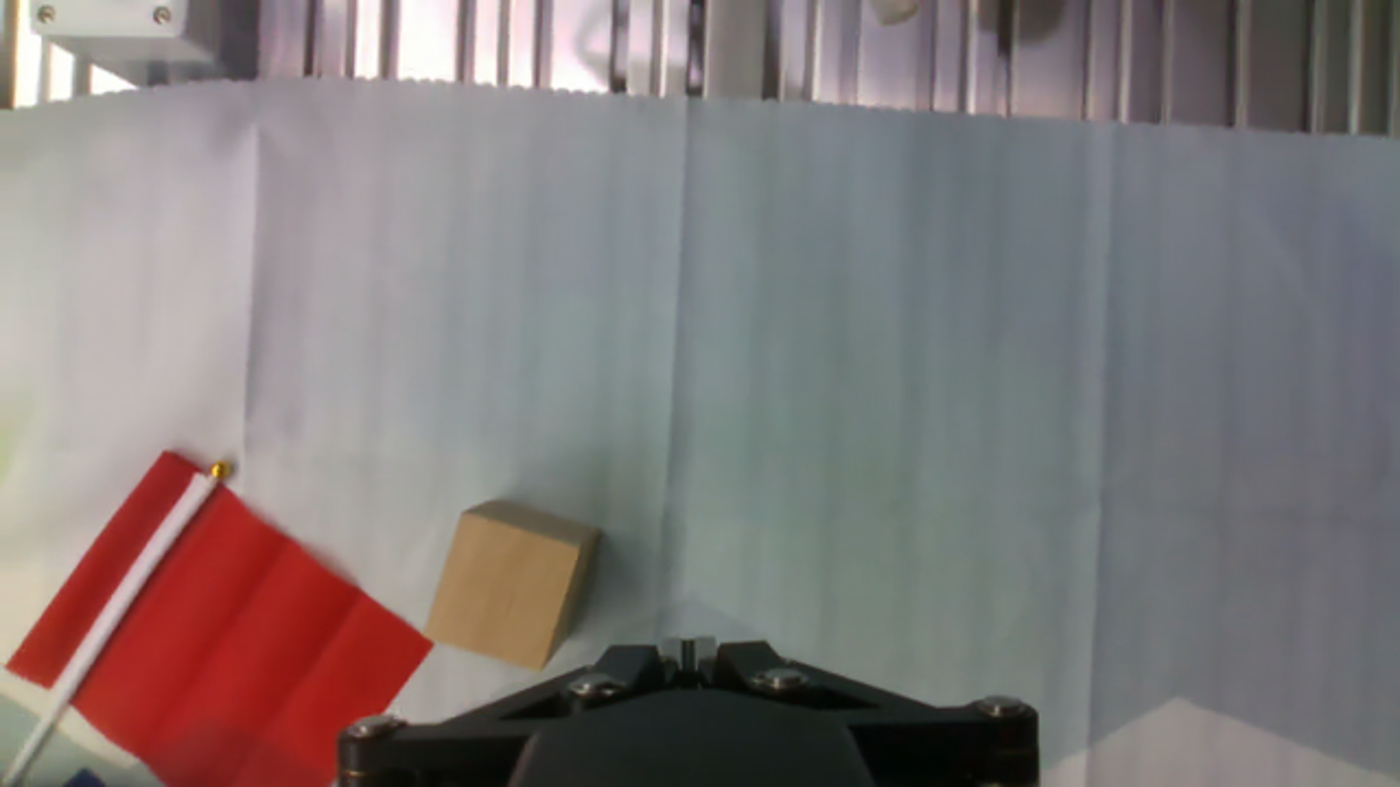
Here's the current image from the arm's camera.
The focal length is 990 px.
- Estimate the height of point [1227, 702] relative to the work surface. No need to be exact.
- 0 mm
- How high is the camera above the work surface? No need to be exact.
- 510 mm
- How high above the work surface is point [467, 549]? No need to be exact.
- 57 mm
